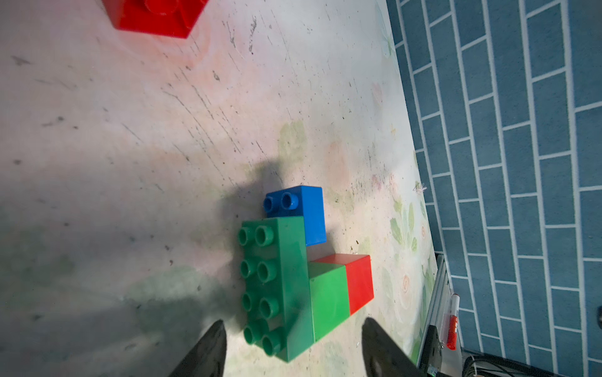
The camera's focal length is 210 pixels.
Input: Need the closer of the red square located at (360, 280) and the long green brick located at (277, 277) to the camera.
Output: the long green brick
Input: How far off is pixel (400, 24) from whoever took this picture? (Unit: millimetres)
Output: 440 mm
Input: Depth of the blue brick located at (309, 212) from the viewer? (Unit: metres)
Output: 0.117 m
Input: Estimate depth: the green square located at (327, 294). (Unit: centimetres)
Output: 11.6 cm
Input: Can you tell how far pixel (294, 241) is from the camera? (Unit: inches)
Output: 4.0 in
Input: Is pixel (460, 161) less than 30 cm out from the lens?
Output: no
